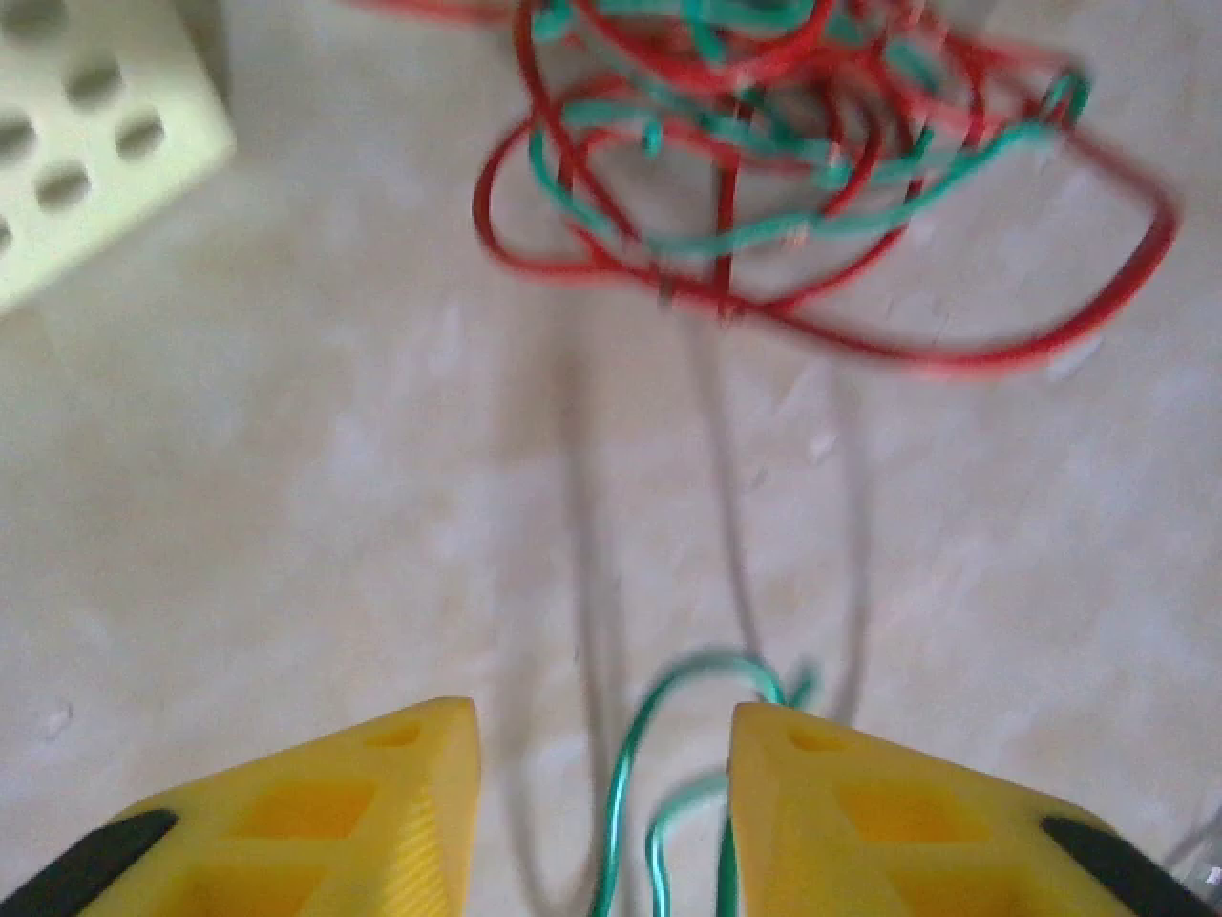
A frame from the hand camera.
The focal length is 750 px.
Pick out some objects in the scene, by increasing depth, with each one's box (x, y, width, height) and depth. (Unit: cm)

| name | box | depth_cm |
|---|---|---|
| white perforated block | [0, 0, 233, 313] | 11.3 |
| green wire | [588, 651, 229, 266] | 15.0 |
| green wire | [529, 0, 561, 258] | 15.6 |
| red wire | [367, 0, 813, 374] | 16.3 |

